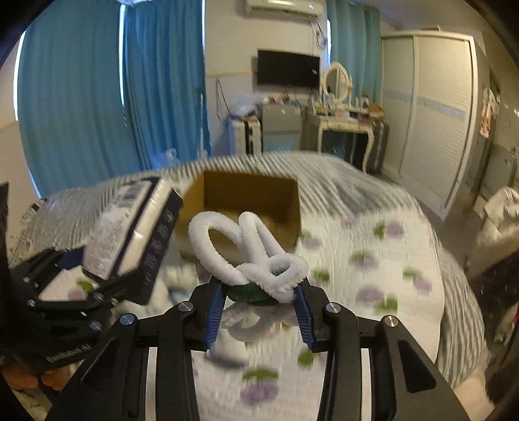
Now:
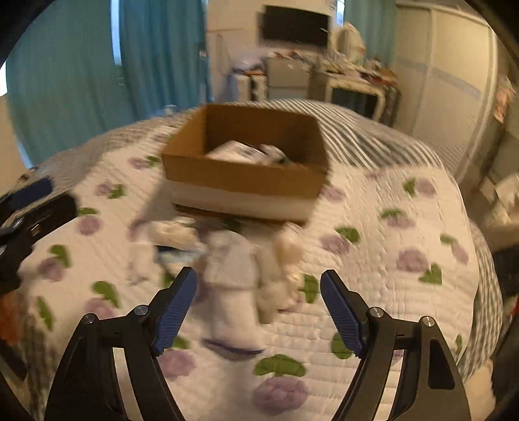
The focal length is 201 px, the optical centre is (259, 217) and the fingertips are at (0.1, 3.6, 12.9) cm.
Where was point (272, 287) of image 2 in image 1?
[255, 319]
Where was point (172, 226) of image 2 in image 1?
[179, 271]
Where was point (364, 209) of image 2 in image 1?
[336, 254]
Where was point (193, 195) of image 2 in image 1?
[195, 247]
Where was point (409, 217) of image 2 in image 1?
[374, 259]
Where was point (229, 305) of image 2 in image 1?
[224, 331]
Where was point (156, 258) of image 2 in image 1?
[168, 297]
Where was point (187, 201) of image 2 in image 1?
[190, 252]
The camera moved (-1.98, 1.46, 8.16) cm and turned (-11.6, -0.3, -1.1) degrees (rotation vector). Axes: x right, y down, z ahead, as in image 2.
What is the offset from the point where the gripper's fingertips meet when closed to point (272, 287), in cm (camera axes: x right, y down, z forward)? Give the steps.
Match in image 1: (255, 319)
Lens distortion: too large to triangulate
Depth by eye: about 17.9 cm
Right of the camera: about 1.3 cm
Down from the camera: about 6.5 cm
Offset = (right, down, depth) - fingertips = (1.3, 6.5, 17.9) - (0.1, 3.6, 12.9) = (1.2, 2.9, 5.0) cm
Between the fingers? no
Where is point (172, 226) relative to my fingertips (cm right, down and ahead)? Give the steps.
Match in image 1: (179, 271)
Lens distortion: too large to triangulate
Depth by eye: about 23.4 cm
Right of the camera: about -10.9 cm
Down from the camera: about 1.0 cm
Offset = (right, down, depth) - fingertips = (-10.9, 1.0, 23.4) - (0.1, 3.6, 12.9) = (-11.0, -2.6, 10.5) cm
Between the fingers? no
